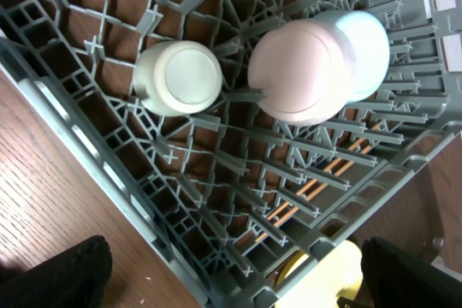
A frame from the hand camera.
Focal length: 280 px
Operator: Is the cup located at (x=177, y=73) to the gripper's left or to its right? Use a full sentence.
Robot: Relative to the end effector, the cup located at (x=177, y=73) falls on the left.
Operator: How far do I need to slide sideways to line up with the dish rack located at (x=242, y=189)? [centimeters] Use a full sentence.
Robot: Lining my fingers up with the dish rack takes a sideways move of 1.2 cm right.
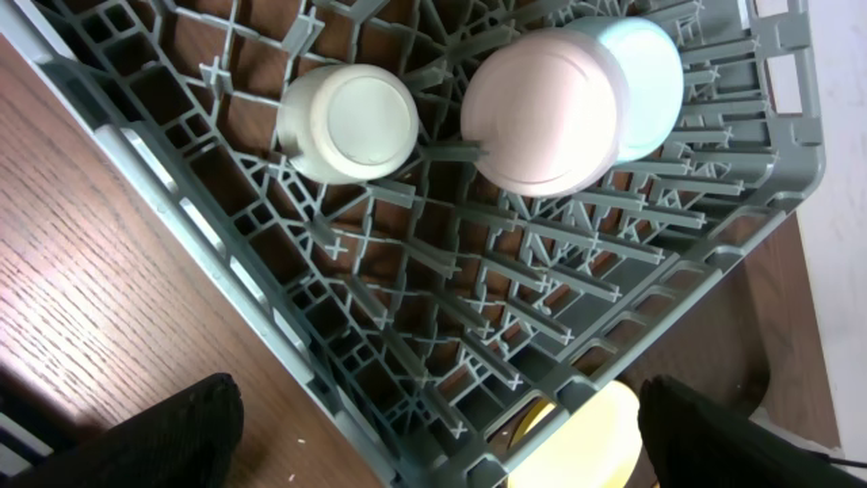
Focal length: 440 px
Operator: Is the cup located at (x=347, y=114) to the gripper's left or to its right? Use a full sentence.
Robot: Relative to the end effector, the cup located at (x=347, y=114) falls on the left.
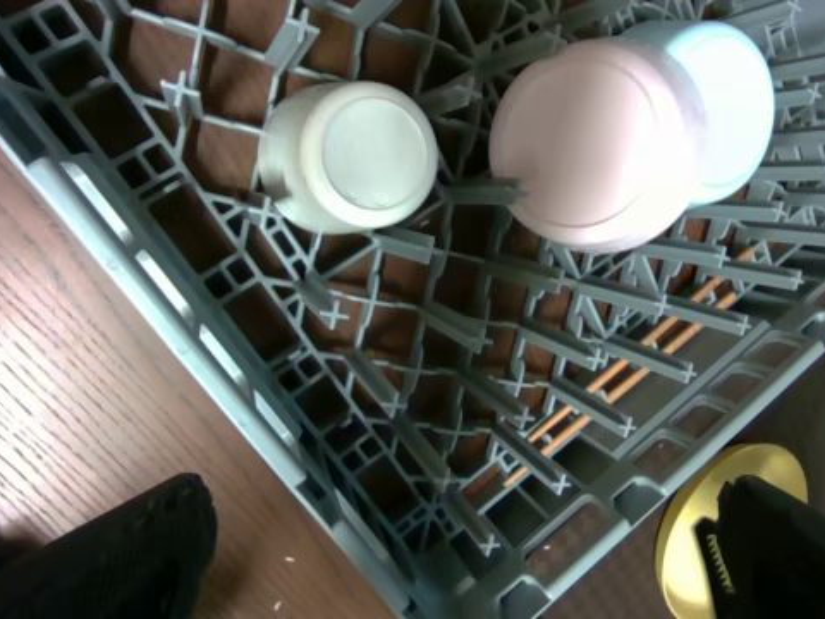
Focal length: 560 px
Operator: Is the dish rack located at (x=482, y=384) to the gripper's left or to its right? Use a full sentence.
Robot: Relative to the end effector, the dish rack falls on the right.
